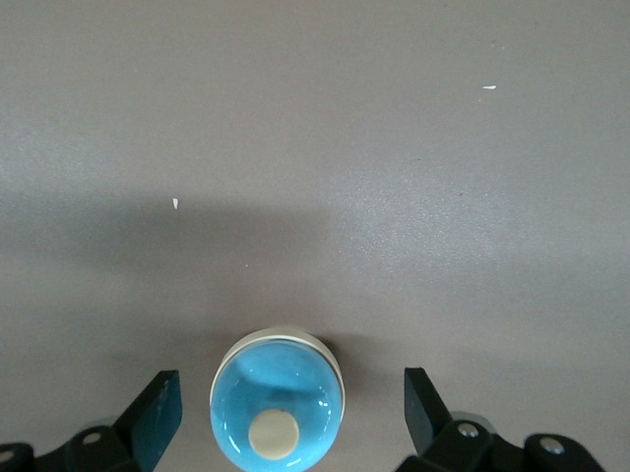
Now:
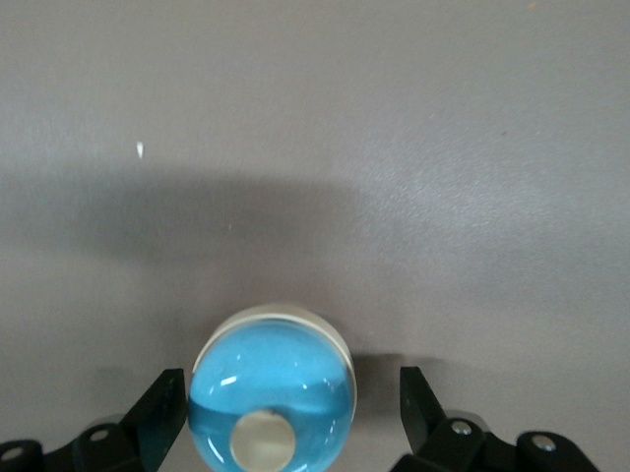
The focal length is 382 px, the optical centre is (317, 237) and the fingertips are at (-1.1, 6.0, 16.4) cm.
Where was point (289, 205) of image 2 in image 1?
[282, 230]
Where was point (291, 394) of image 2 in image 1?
[294, 397]
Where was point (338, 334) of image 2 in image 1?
[329, 351]
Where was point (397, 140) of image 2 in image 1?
[374, 180]
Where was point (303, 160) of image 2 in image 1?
[293, 192]
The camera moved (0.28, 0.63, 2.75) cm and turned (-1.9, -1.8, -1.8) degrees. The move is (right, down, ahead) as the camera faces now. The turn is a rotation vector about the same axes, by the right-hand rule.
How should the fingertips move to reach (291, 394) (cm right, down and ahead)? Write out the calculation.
Same point in image 1: (294, 397)
Lens distortion: small, but the point shifts too little to triangulate reliably
Estimated depth ≈ 11.9 cm
Right of the camera = (x - centre x) · depth / focal length = (291 - 317) · 11.9 / 382 = -0.8 cm
Down from the camera = (y - centre y) · depth / focal length = (394 - 237) · 11.9 / 382 = 4.9 cm
From the fingertips = (right, down, depth) - fingertips = (-0.8, 4.9, 11.9) - (-1.1, 6.0, 16.4) = (0.3, -1.1, -4.5) cm
Would closing now pinch that exact spot? maybe
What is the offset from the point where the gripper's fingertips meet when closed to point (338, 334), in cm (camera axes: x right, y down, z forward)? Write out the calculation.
Same point in image 1: (329, 351)
Lens distortion: small
With the camera's turn undone = (329, 351) rotated by (1.9, 1.8, 1.8) degrees = (337, 338)
Disparity in y = 338 - 334 = 4 px, too small to triangulate
Estimated depth ≈ 15.1 cm
Right of the camera = (x - centre x) · depth / focal length = (338 - 317) · 15.1 / 382 = 0.8 cm
Down from the camera = (y - centre y) · depth / focal length = (334 - 237) · 15.1 / 382 = 3.8 cm
From the fingertips = (right, down, depth) - fingertips = (0.8, 3.8, 15.1) - (-1.1, 6.0, 16.4) = (1.9, -2.2, -1.3) cm
Would closing now pinch that exact spot? no
